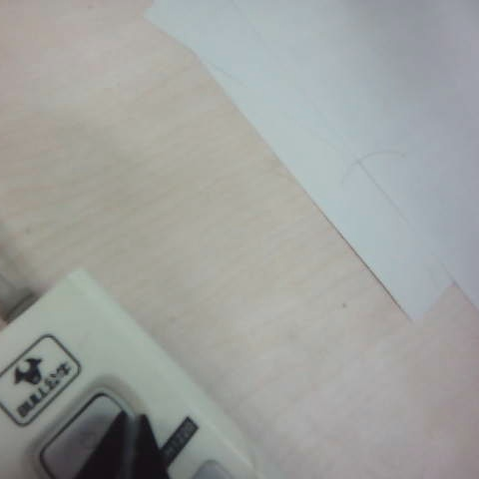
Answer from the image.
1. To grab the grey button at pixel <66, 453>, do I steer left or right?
left
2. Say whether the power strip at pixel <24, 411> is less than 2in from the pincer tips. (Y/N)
Y
